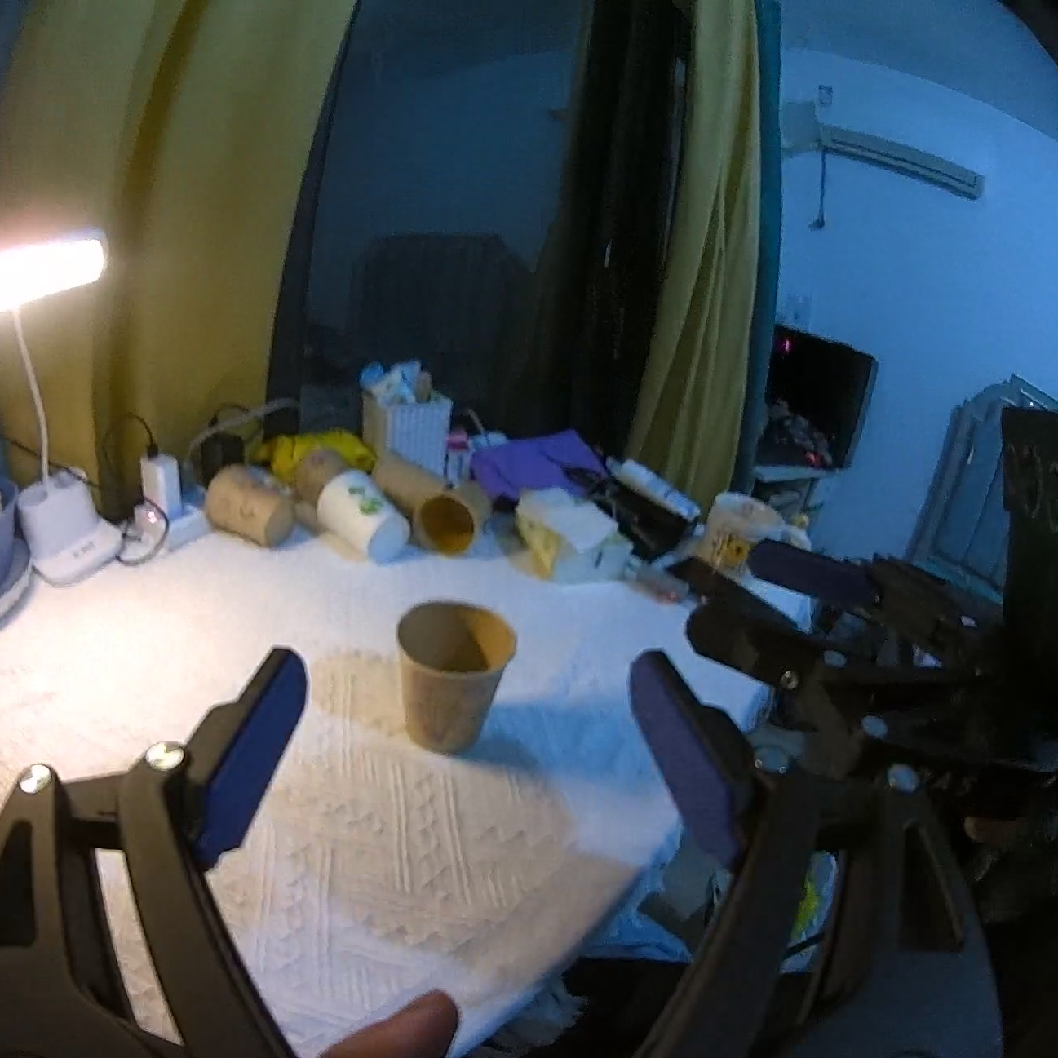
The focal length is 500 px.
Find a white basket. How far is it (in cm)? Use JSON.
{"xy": [415, 432], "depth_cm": 64.0}
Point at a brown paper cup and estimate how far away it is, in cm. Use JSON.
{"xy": [456, 649], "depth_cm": 33.0}
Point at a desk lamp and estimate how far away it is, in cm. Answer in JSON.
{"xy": [70, 539], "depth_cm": 39.8}
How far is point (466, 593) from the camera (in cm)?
47.2
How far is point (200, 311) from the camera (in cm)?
45.0
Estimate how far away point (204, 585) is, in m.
0.420
